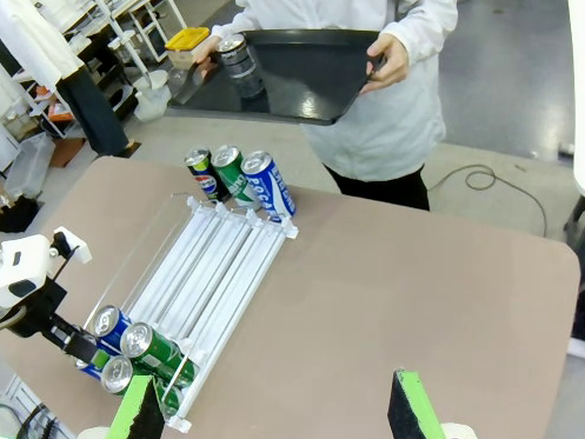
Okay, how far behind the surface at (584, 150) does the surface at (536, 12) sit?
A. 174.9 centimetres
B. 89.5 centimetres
A.
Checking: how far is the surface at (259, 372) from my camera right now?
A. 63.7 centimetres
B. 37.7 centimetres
A.
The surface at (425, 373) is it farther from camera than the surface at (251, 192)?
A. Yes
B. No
B.
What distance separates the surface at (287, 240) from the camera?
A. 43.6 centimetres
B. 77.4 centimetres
B.
